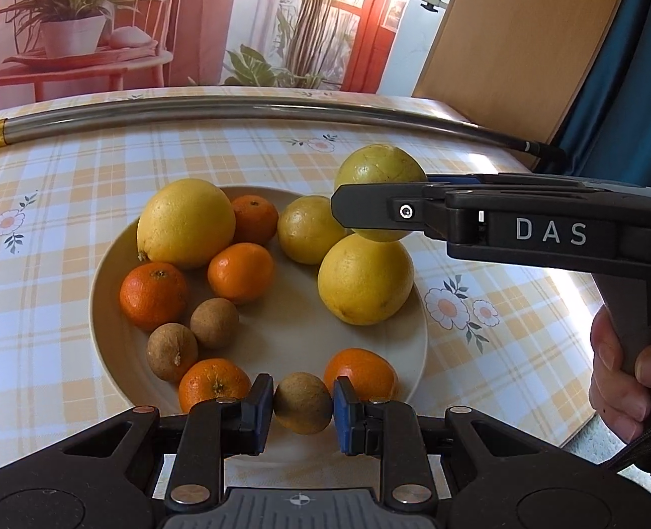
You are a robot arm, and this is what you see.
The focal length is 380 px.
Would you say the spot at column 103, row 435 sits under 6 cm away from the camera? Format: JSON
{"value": false}

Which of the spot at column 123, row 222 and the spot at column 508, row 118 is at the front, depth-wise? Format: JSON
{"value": "spot at column 123, row 222"}

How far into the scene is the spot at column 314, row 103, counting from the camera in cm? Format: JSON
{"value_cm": 42.7}

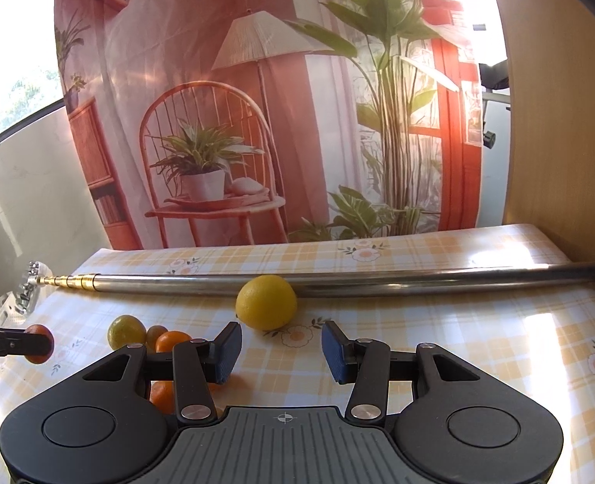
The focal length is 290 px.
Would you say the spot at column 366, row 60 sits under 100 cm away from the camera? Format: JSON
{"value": true}

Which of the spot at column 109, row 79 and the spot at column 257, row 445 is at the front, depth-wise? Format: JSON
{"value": "spot at column 257, row 445"}

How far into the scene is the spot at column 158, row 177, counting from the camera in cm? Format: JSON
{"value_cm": 77.9}

